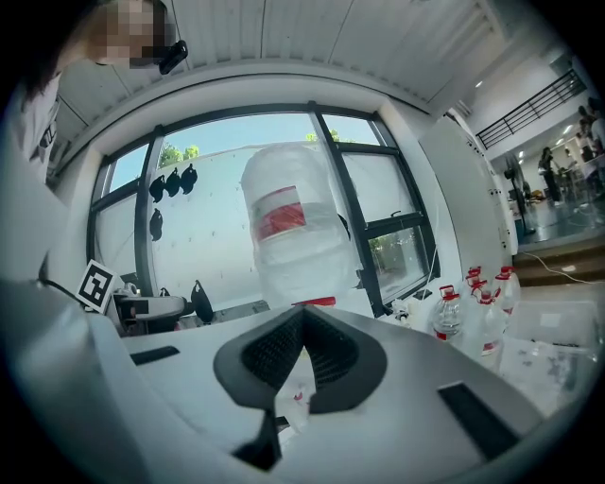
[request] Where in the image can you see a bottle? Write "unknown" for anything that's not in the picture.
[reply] <289, 227>
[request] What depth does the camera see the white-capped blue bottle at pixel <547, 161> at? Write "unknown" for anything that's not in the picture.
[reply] unknown
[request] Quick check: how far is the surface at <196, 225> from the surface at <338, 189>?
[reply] 116.4 centimetres.
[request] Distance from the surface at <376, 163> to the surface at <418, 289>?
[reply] 132.6 centimetres.
